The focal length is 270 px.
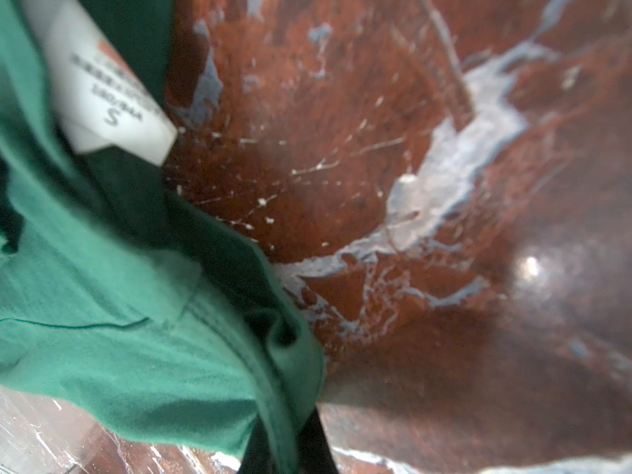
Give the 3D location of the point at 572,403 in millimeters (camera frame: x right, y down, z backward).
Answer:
(60, 37, -71)

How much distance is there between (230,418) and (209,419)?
1.0 centimetres

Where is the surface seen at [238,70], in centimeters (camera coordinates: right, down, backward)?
(-1.9, -3.8, -6.3)

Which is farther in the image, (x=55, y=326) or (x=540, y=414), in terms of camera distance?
(x=55, y=326)

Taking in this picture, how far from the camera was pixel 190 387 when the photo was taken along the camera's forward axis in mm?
101

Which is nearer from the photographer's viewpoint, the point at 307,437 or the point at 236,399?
the point at 307,437

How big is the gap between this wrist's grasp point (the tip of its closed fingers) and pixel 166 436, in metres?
0.060

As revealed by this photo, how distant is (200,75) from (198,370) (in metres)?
0.093

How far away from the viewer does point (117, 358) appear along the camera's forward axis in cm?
10.2

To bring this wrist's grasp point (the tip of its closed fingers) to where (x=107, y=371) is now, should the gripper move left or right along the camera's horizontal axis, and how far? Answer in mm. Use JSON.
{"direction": "left", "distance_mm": 79}

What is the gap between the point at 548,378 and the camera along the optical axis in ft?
0.231

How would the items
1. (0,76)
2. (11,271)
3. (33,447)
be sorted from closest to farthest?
(0,76)
(11,271)
(33,447)

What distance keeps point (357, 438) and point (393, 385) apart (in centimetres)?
3.0

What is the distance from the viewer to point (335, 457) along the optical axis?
0.346 ft

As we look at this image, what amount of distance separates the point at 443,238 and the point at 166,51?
0.081 metres

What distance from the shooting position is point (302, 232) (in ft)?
0.245

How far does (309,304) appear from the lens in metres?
0.083

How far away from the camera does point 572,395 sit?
0.070 metres

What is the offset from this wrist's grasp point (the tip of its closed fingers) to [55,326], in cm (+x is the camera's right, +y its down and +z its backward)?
(-10.1, -1.4, -1.1)

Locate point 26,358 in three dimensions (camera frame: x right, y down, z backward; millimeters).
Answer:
(-163, 64, -130)

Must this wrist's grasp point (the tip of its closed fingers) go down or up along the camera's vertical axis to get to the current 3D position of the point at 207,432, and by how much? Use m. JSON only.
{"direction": "down", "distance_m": 0.022}

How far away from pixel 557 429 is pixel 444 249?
0.053 meters

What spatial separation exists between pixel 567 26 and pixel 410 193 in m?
0.033

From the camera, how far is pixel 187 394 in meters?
0.103

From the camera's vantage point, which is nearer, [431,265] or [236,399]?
[431,265]

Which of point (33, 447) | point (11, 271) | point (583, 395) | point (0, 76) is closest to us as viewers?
point (0, 76)

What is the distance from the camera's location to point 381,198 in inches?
2.58
